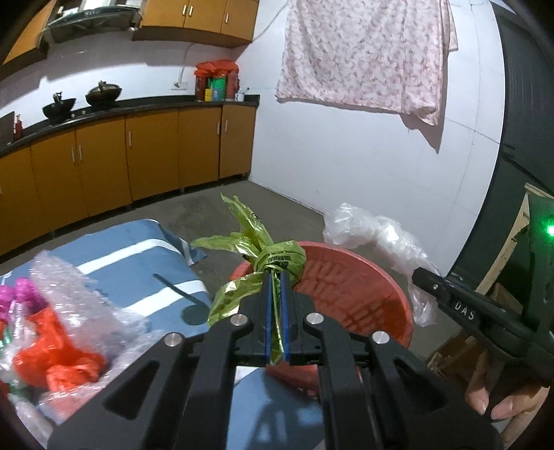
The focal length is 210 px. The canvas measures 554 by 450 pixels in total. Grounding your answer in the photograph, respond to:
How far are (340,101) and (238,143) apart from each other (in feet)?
3.198

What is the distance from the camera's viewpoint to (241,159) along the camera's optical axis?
190.9 centimetres

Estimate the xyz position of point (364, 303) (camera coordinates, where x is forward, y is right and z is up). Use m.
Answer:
(0.361, 0.167, -0.148)

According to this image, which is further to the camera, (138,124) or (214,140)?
(214,140)

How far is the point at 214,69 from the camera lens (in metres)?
1.536

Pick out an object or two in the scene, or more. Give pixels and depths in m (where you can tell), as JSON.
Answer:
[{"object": "blue-and-white cloth", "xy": [131, 262], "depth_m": 0.282}, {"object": "red trash basket", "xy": [364, 290], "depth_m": 0.365}, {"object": "red plastic bag", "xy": [55, 350]}, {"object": "crumpled green plastic bag", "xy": [273, 254], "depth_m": 0.136}, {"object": "clear bag", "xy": [374, 235]}]

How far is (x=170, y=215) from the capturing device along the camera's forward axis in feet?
4.470

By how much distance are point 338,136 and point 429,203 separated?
2.414 feet

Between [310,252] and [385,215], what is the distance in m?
1.071

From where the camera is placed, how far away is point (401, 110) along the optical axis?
938 millimetres

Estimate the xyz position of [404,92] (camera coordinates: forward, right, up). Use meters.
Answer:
(0.861, 0.724, 0.752)

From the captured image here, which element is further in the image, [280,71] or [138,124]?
[280,71]

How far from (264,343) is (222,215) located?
143.1cm

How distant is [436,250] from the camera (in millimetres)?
1034

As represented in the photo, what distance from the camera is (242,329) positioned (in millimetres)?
74

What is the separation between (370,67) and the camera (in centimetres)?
94.1

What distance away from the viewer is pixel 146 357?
0.172 ft

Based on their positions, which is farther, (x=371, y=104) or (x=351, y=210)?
(x=371, y=104)
